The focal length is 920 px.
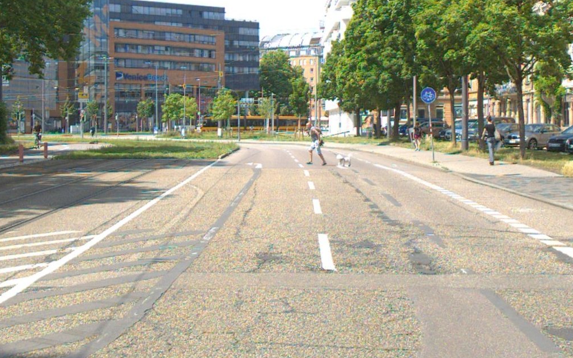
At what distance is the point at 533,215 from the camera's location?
1674 centimetres

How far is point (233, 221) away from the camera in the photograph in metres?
14.9

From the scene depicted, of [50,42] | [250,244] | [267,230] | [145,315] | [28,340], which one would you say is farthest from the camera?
[50,42]

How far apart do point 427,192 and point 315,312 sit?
47.8ft

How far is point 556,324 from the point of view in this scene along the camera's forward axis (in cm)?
753

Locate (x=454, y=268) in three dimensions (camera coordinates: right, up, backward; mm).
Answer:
(1918, -975, -10565)

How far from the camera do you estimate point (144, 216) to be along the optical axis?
15821 mm

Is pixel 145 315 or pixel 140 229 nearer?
pixel 145 315

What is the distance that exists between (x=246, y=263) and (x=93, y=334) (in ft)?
12.7

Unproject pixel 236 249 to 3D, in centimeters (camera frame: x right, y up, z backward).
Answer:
(-65, -86, -1173)

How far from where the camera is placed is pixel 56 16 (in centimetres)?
5112

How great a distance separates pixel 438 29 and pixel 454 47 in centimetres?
301

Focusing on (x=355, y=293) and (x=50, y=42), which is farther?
(x=50, y=42)

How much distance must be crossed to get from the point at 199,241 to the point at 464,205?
7.72 m

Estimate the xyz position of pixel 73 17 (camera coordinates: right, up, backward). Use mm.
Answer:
(-11977, 8656, -51006)

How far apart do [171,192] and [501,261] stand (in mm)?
11690

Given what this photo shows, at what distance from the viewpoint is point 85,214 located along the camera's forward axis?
16373 millimetres

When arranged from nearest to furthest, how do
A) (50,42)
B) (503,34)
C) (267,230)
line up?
(267,230) → (503,34) → (50,42)

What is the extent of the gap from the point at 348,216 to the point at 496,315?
27.2 ft

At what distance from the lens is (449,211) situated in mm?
17379

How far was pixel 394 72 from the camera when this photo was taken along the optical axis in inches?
2469

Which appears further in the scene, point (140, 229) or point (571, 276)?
point (140, 229)

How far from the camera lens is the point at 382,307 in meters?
8.17
